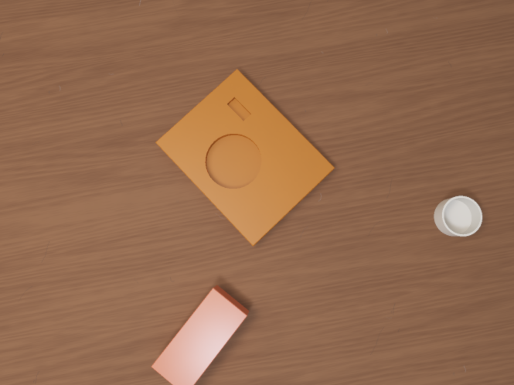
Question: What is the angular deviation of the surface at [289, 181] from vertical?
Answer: 90°

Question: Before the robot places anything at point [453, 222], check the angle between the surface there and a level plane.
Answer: 0°

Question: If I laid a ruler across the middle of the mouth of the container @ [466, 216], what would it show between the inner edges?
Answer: 3 centimetres

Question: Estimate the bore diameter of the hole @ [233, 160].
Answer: 4 centimetres

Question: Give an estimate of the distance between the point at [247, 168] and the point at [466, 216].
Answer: 18 centimetres

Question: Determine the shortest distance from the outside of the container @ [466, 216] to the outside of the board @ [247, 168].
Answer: 9 centimetres

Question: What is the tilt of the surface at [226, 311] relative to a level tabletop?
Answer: 0°

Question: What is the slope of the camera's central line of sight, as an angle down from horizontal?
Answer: 83°

